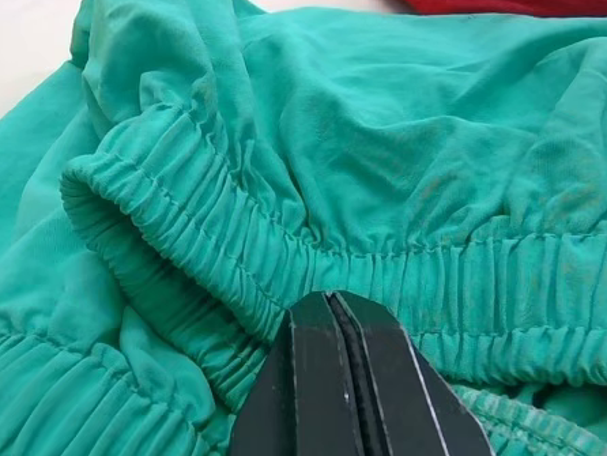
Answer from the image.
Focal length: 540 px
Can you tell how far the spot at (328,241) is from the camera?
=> 111 millimeters
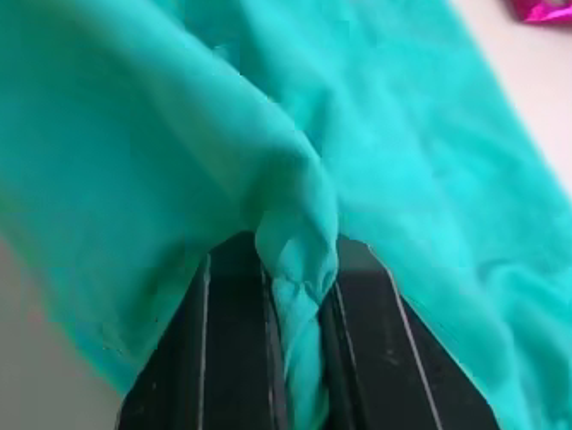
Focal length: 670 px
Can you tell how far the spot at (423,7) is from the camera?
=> 361 millimeters
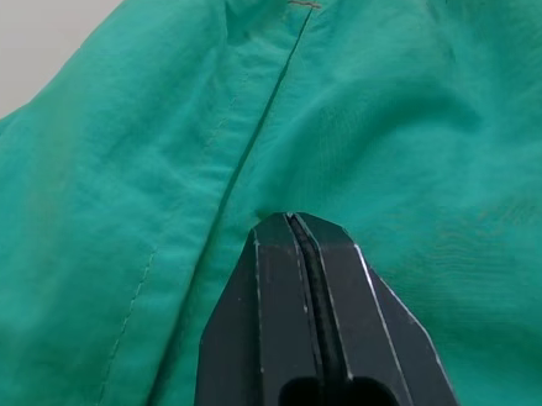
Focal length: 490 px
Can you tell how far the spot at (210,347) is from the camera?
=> 61 millimeters
